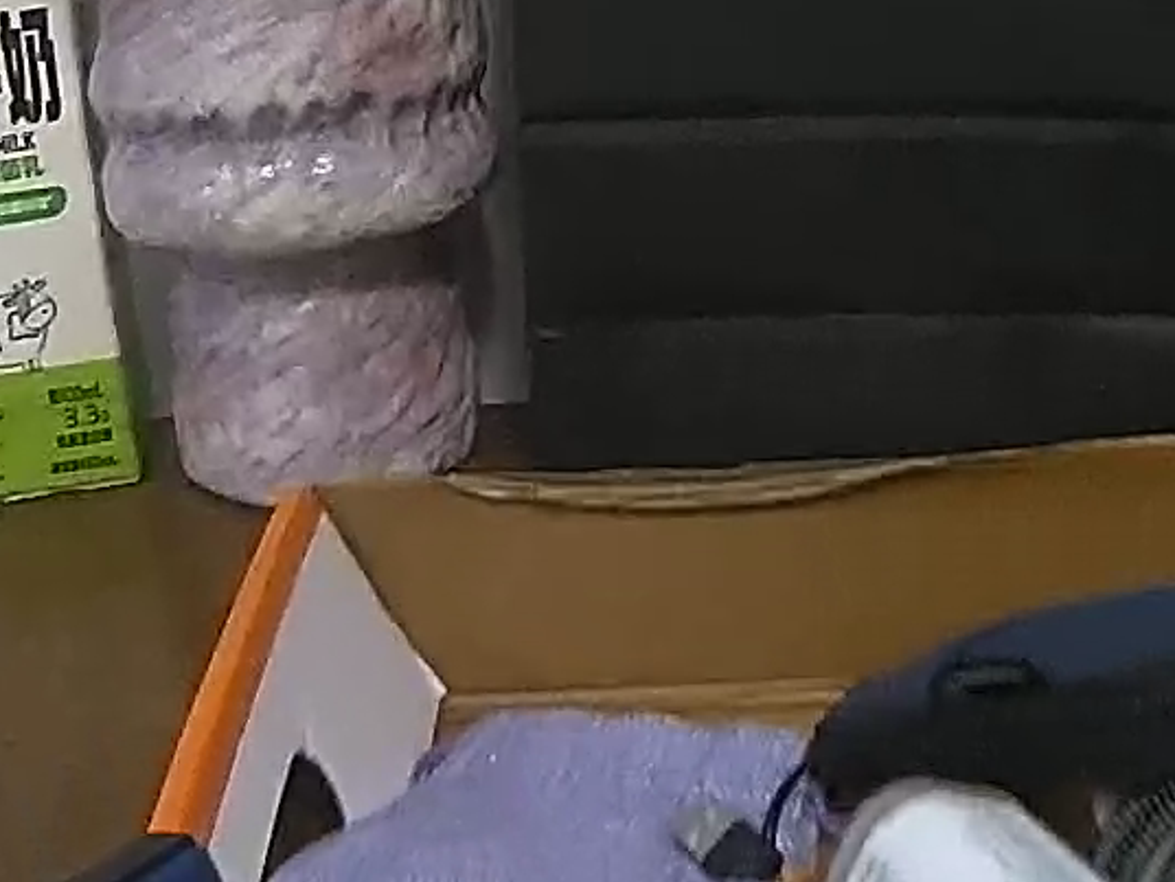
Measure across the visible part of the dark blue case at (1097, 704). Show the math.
True span ~ 3.7 cm
Endpoints: (1080, 600), (1112, 791)
Span in pixels = sqrt((1112 - 1080)**2 + (791 - 600)**2) = 194 px
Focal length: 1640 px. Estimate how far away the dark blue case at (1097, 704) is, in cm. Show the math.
Depth = focal length * true span / span in pixels = 1640 * 3.7 / 194 = 31.3 cm
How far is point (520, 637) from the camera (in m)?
0.416
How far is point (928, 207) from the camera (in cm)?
50.4
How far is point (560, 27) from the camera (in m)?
0.483
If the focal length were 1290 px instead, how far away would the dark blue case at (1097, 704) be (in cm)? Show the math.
Depth = focal length * true span / span in pixels = 1290 * 3.7 / 194 = 24.6 cm
